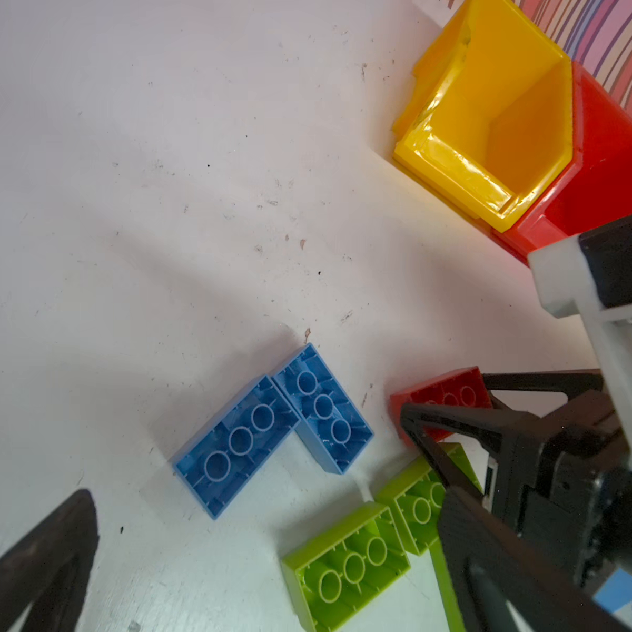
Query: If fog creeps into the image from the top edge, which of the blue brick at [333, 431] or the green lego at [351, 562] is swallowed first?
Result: the blue brick
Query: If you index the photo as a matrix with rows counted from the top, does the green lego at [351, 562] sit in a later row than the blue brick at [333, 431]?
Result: yes
